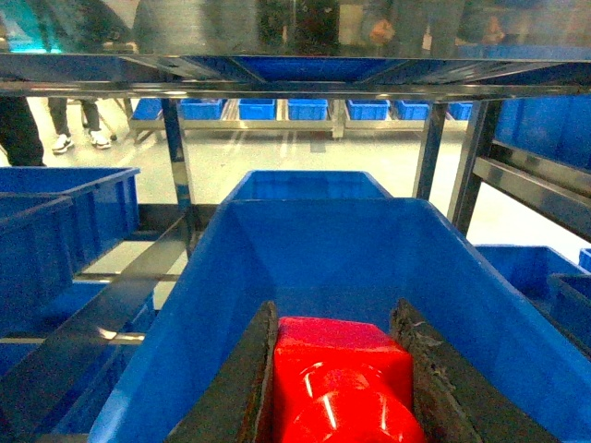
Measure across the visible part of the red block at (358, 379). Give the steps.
Physical size ≈ 3.1 cm
Endpoints: (274, 379), (412, 379)
Size in pixels = 412 - 274 = 138 px
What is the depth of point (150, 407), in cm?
26.6
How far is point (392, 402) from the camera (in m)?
0.069
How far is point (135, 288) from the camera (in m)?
0.690
